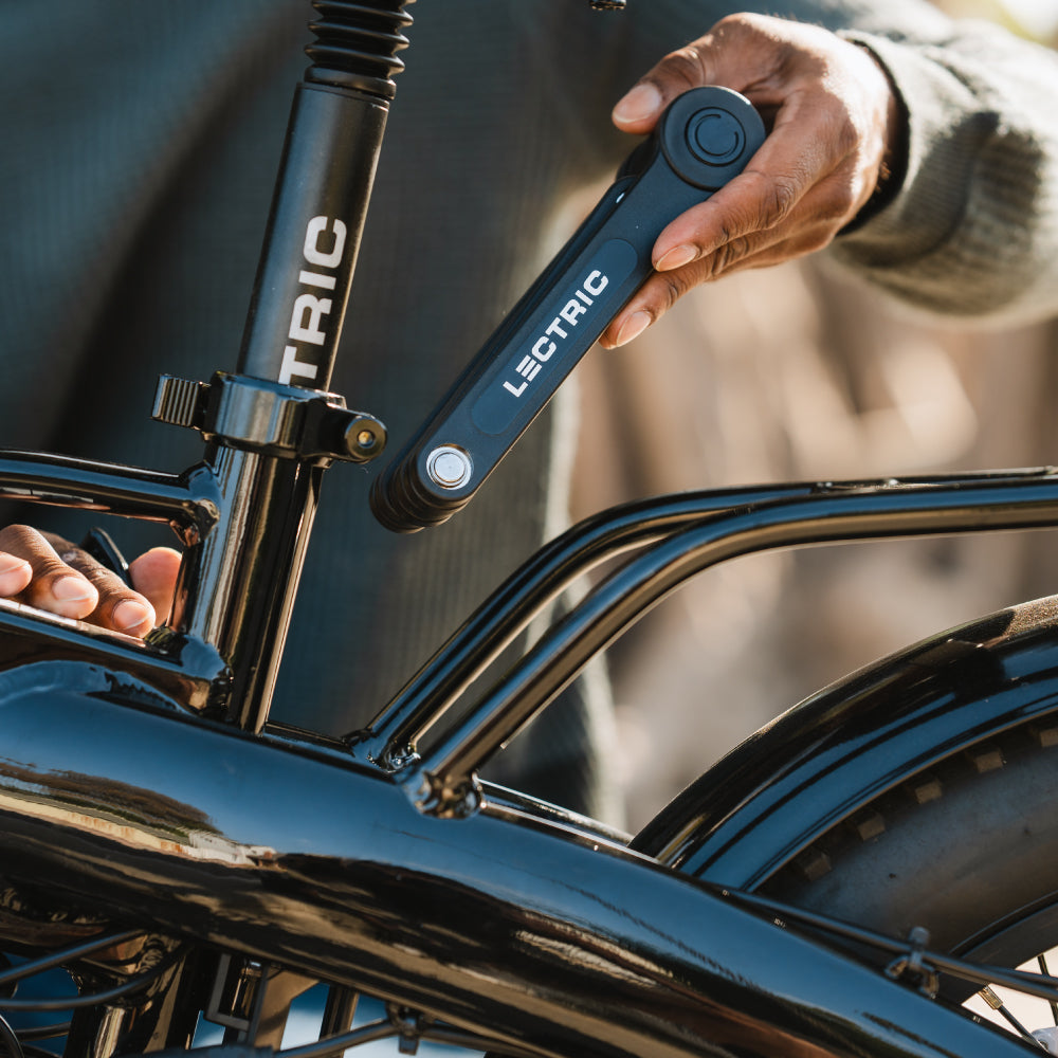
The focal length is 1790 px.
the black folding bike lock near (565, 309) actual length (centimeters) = 19.5
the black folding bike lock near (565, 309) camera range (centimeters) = 62.6
